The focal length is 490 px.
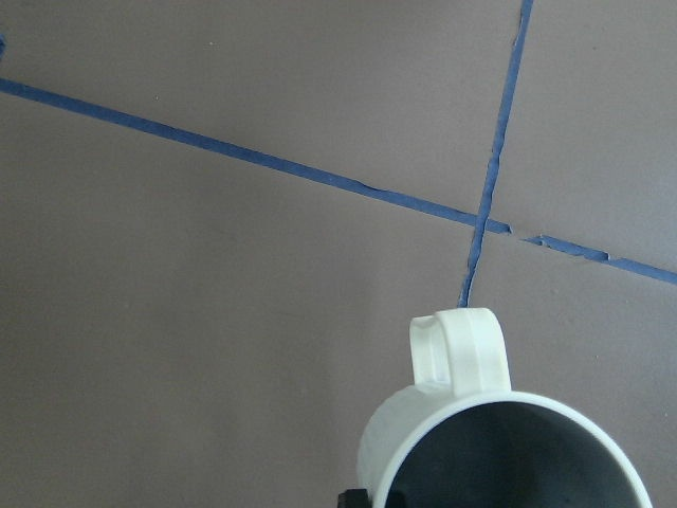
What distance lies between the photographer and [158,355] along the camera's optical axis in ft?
1.221

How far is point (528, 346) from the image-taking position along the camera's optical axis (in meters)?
0.421

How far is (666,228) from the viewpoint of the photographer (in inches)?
17.63

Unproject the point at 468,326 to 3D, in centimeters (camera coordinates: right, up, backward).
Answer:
(5.0, -2.7, -19.1)

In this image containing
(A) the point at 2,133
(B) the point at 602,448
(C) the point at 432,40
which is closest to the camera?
(B) the point at 602,448

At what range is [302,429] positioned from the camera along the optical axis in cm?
38.7

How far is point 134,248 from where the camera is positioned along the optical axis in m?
0.373

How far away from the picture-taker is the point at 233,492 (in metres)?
0.376

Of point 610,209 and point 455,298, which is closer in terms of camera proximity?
point 455,298

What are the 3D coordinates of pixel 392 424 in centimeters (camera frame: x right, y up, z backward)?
(2.2, -6.8, -19.9)

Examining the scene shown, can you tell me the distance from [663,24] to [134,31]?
47.1 centimetres

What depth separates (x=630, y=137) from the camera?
44.5 centimetres

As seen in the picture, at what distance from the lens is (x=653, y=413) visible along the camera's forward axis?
0.437m

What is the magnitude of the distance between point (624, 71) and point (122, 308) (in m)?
0.479

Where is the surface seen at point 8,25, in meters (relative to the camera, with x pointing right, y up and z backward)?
(-0.247, 0.172, -0.365)

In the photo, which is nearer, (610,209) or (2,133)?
(2,133)

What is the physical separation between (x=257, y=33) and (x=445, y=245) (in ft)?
0.757

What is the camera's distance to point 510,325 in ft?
1.374

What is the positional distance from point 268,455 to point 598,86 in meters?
0.427

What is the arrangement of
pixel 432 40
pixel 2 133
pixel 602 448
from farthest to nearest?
pixel 432 40, pixel 2 133, pixel 602 448

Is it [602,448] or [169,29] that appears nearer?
[602,448]

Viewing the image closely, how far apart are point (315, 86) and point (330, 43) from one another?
0.125 ft

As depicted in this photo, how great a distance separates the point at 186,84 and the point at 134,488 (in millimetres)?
310
